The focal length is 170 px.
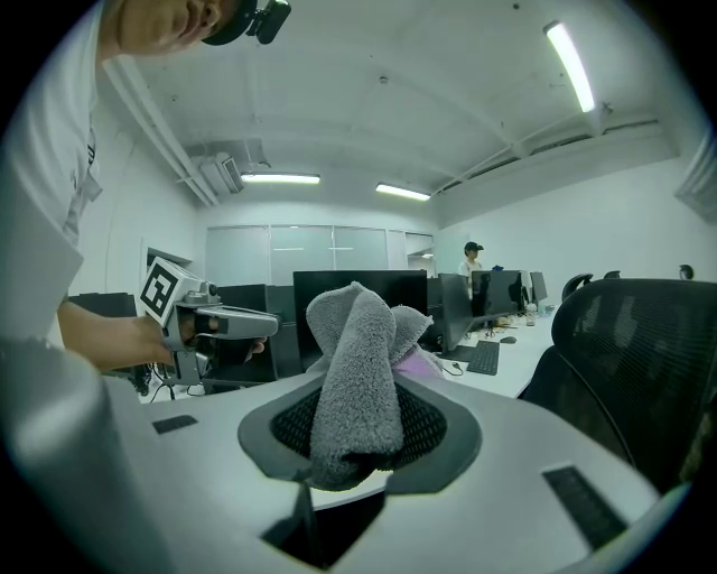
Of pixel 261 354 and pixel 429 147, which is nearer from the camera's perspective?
pixel 261 354

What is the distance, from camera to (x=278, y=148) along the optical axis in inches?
91.34

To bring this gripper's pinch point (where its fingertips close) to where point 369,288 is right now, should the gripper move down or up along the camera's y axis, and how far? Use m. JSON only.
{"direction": "up", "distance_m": 0.041}

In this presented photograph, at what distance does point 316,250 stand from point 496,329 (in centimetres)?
295.9

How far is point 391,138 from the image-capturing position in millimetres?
2391

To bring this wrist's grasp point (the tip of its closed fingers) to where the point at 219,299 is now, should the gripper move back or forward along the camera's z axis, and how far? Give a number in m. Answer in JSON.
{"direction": "forward", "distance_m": 0.096}

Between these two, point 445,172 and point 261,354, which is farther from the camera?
point 445,172

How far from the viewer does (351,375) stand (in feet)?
0.23

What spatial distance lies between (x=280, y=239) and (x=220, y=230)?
1171mm

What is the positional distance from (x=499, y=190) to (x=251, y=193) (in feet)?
16.16

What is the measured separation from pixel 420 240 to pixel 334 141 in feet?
9.42

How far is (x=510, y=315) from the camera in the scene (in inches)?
48.35

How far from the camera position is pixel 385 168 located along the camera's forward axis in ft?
10.61

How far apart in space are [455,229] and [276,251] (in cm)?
401.9

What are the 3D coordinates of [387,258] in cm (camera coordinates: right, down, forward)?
(58.2, -58.3, 360.3)

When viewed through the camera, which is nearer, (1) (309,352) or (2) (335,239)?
(1) (309,352)

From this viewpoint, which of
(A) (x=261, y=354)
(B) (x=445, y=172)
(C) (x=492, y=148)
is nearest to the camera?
(A) (x=261, y=354)

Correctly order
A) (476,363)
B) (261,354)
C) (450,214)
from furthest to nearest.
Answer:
1. (450,214)
2. (476,363)
3. (261,354)

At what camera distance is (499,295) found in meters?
1.16

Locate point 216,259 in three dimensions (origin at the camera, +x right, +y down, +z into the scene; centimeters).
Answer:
(-255.4, -46.1, 247.5)

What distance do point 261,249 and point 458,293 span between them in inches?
122.25

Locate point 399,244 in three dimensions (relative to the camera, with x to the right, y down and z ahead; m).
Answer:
(0.892, -0.919, 3.736)

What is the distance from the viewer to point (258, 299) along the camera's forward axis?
454 mm

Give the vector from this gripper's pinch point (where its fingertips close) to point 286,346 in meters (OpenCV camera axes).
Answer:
(-0.330, 0.228, 0.607)

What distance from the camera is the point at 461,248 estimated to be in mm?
3604

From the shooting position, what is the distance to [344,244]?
129.85 inches

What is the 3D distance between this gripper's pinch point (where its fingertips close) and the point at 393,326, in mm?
39
